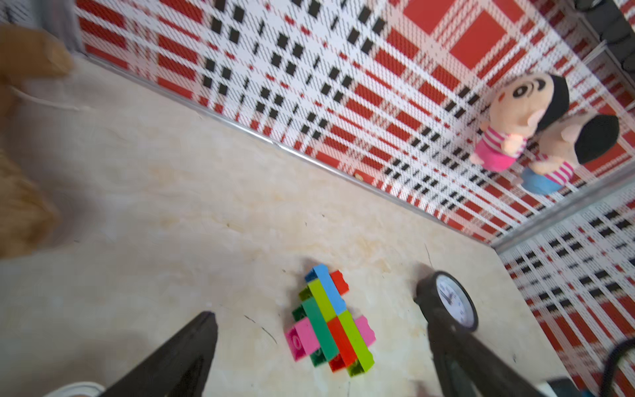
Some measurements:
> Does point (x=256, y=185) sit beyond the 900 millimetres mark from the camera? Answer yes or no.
no
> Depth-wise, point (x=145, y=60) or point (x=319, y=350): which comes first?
point (x=319, y=350)
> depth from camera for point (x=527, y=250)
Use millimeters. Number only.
723
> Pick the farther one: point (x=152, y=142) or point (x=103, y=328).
point (x=152, y=142)
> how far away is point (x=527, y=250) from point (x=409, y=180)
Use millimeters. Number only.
469
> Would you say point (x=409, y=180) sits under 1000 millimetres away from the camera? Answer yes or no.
yes
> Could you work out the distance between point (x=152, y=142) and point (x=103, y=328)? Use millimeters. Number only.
245
